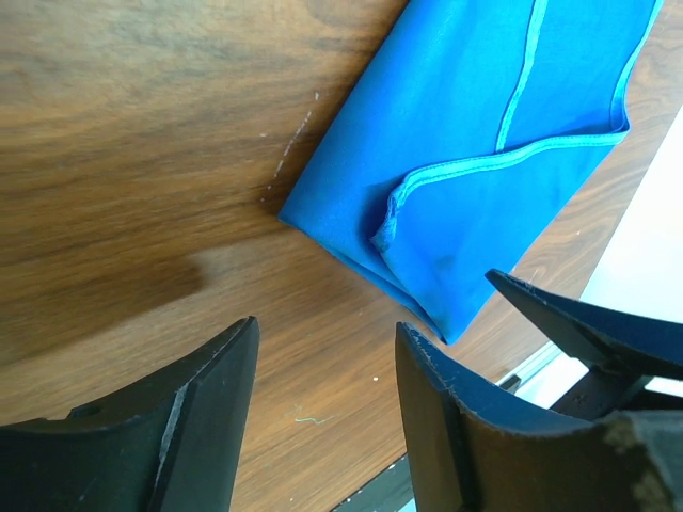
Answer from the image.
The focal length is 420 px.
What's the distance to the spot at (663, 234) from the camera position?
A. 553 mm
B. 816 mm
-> A. 553 mm
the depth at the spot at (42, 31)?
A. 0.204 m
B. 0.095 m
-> B. 0.095 m
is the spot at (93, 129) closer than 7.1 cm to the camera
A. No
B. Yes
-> A. No
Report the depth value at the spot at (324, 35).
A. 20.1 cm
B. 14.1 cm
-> B. 14.1 cm
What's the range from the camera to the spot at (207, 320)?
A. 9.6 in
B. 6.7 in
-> B. 6.7 in
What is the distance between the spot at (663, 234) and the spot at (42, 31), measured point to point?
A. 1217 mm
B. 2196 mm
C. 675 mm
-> C. 675 mm
